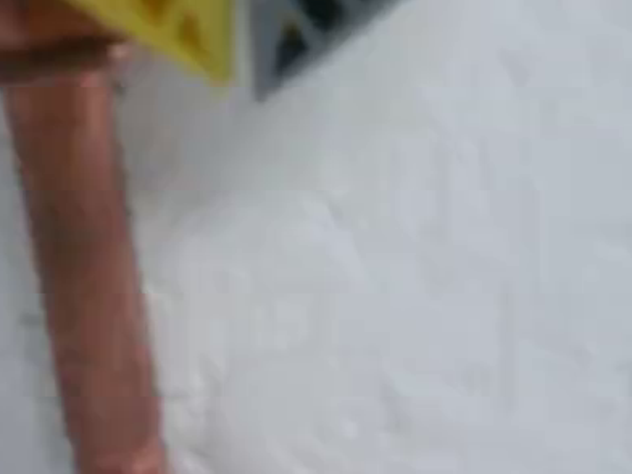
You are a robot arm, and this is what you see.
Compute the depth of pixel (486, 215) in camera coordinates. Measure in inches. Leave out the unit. 5.2
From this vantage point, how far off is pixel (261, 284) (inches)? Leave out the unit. 5.2
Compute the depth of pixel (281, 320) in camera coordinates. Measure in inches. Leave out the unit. 5.3
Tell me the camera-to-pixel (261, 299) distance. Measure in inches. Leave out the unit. 5.2
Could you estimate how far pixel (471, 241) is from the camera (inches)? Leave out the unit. 5.2
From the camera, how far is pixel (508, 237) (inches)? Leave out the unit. 5.2
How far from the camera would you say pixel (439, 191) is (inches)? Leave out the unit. 5.1
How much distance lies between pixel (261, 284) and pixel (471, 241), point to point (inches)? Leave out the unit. 1.5
